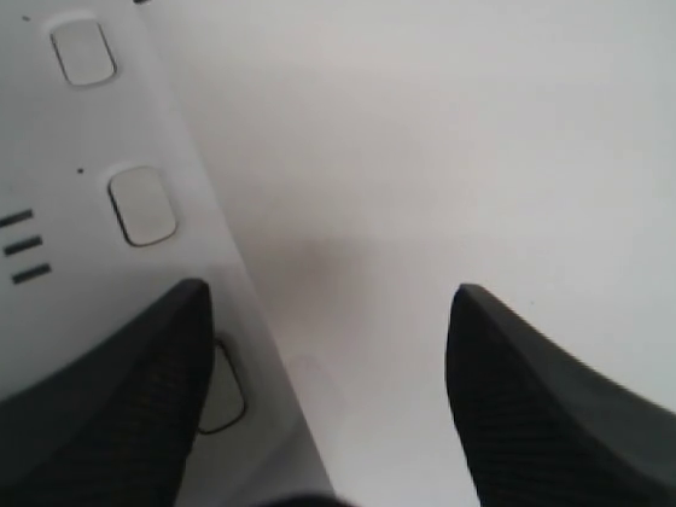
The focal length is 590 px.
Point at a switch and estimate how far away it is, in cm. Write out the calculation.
Pixel: (143, 204)
Edges: (130, 169), (155, 243)
Apparent size = √((155 - 130)² + (243 - 169)²) = 78 px
Physical size ≈ 1.7 cm
Distance from the camera = focal length × physical size / apparent size = 590 × 1.7 / 78 = 12.9 cm
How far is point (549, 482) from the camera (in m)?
0.072
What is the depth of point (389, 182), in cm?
16.5
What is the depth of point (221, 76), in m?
0.166
